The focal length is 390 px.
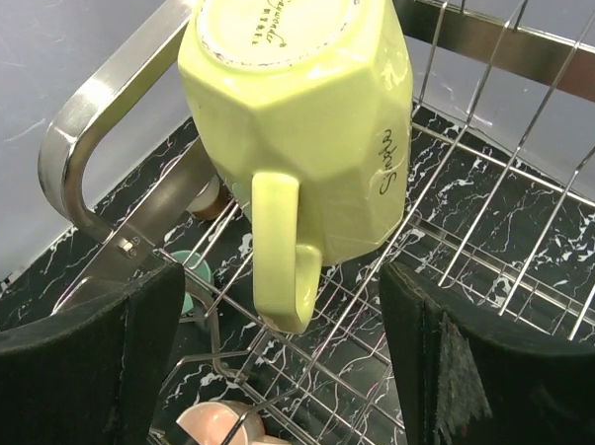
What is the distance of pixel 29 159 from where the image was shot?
0.58 m

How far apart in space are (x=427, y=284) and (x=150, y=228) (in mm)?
147

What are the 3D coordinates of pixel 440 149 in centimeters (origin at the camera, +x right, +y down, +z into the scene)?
(21.5, -11.0, 58.0)

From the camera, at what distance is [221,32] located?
4.31 inches

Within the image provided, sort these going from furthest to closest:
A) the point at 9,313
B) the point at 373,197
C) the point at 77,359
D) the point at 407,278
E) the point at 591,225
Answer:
the point at 9,313 → the point at 591,225 → the point at 373,197 → the point at 407,278 → the point at 77,359

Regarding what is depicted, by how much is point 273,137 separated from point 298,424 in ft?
1.49

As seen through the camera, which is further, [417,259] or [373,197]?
[417,259]

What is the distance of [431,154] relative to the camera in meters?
0.58

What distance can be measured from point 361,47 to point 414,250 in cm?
45.9

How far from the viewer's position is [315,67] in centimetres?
10.0

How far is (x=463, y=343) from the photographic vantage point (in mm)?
77

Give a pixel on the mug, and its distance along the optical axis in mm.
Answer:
[303,111], 103 mm

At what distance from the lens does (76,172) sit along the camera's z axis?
154 mm

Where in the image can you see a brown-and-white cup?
(207, 196)

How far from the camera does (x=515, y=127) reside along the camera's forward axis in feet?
1.77

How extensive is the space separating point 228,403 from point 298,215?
13.93 inches

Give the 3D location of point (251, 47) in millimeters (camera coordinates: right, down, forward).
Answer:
(-12, -47, 105)

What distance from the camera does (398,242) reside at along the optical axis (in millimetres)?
536
